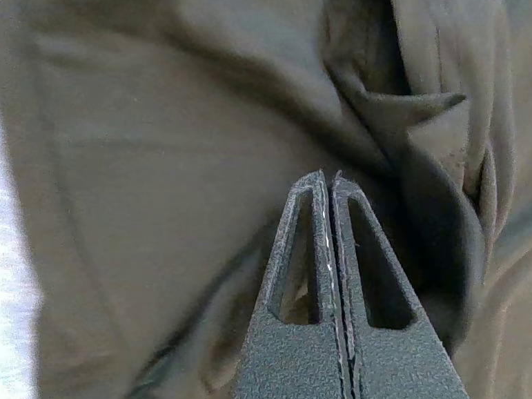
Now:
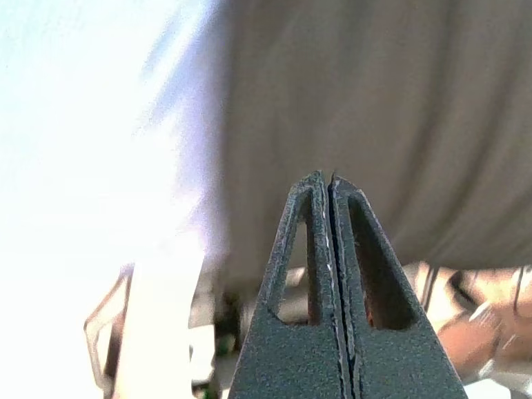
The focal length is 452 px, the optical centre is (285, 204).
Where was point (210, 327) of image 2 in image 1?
out of view
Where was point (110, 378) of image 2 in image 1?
out of view
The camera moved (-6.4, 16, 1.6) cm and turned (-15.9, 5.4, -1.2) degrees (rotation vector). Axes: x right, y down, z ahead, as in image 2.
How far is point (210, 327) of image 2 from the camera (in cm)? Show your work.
Match in image 1: out of view, so can't triangulate
Depth by eye ≈ 63.3 cm
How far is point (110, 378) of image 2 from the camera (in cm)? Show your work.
Match in image 1: out of view, so can't triangulate
Depth by eye ≈ 58.9 cm
